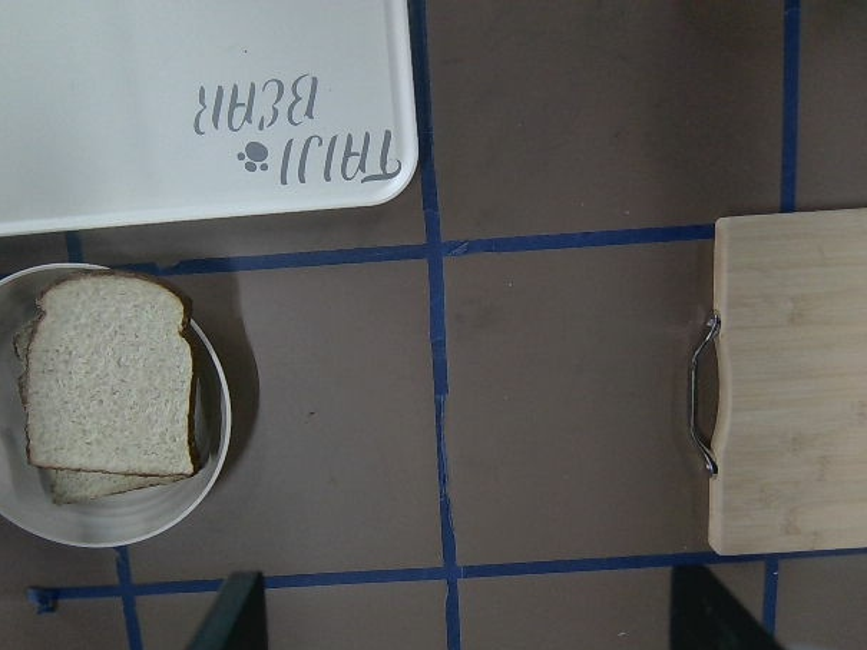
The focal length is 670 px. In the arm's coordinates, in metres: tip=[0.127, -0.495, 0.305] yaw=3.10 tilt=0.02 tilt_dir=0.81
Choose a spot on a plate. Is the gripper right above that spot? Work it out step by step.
Plate: at (2, 476)
Spot straight below the gripper: (438, 371)
Error right in the picture ≈ -0.307 m
Error up in the picture ≈ -0.066 m
Picture right, in the arm's axes = (cos(yaw), sin(yaw)) = (cos(3.10), sin(3.10)) = (-0.999, 0.042)
Picture up, in the arm's axes = (-sin(yaw), cos(yaw)) = (-0.042, -0.999)
Move = error right * picture right + error up * picture up = -0.307 * (-0.999, 0.042) + (-0.066) * (-0.042, -0.999) = (0.309, 0.053) m
New position = tip + move = (0.127, -0.495) + (0.309, 0.053) = (0.436, -0.442) m
Distance to move = sqrt(0.309^2 + 0.053^2) = 0.314 m
Lined up (within 0.02 m)? 0.314 >= 0.02, so no
